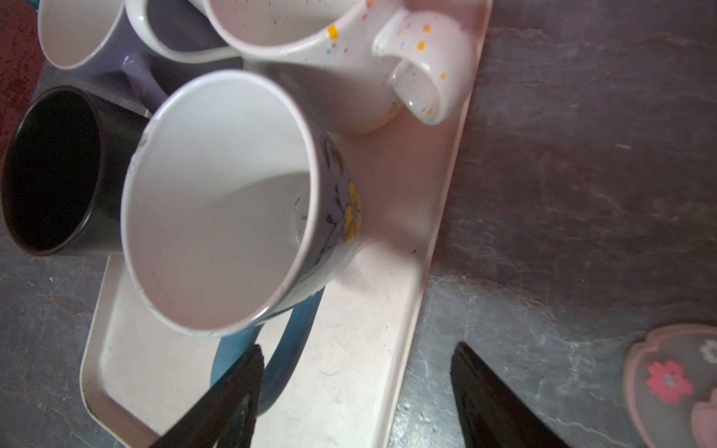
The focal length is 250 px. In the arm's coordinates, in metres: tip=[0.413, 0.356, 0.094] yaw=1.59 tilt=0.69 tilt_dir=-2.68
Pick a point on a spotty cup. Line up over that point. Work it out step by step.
Spotty cup: pixel (359, 56)
Where the gripper would land: (387, 317)
Error right in the image: about 0.008 m, ignoring height (the point only appears left of the landing spot because of the viewpoint)
Error up in the image: about 0.107 m
Image right, in the arm's axes = (cos(yaw), sin(yaw)) = (cos(1.59), sin(1.59)) = (-0.019, 1.000)
Image up, in the arm's axes = (-sin(yaw), cos(yaw)) = (-1.000, -0.019)
Move = error right * image right + error up * image up = 0.008 * (-0.019, 1.000) + 0.107 * (-1.000, -0.019) = (-0.107, 0.006) m
Target = tip + move = (0.413, 0.356) + (-0.107, 0.006) = (0.306, 0.362) m
Length of the move = sqrt((-0.107)^2 + 0.006^2) = 0.107 m
Lined up before moving (within 0.02 m)? 0.107 >= 0.02, so no
